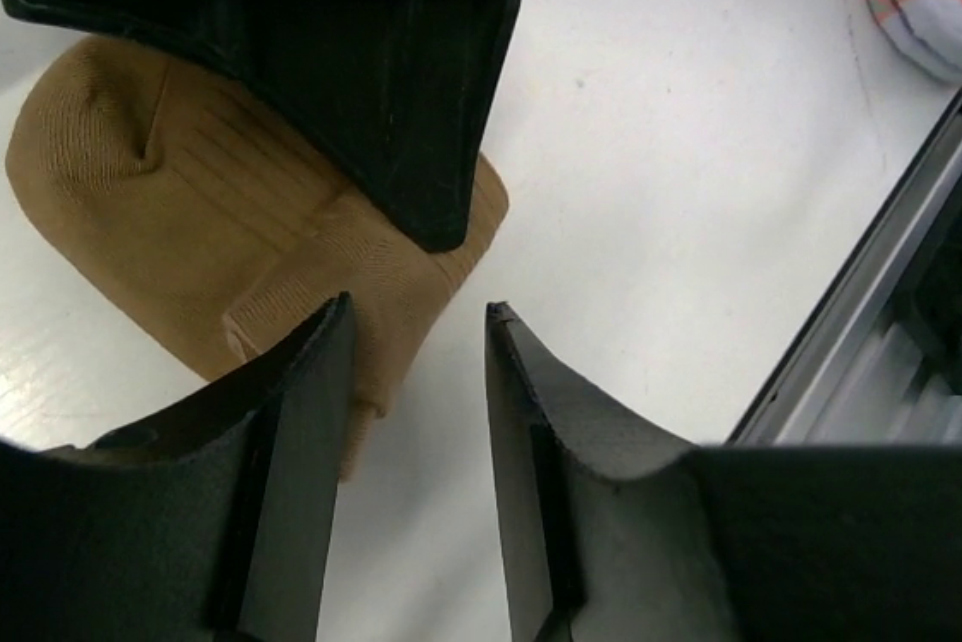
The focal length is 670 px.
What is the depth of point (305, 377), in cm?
10.0
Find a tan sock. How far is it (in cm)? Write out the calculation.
Position in the image: (156, 214)
Endpoints: (33, 87), (430, 328)
Size in pixels = √((430 − 33)² + (328 − 87)²) = 464 px
Actual size ≈ 12.1 cm
Distance = focal length × actual size ÷ size in pixels = 670 × 12.1 ÷ 464 = 17.5 cm
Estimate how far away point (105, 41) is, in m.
0.18
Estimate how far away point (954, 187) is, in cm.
33.9
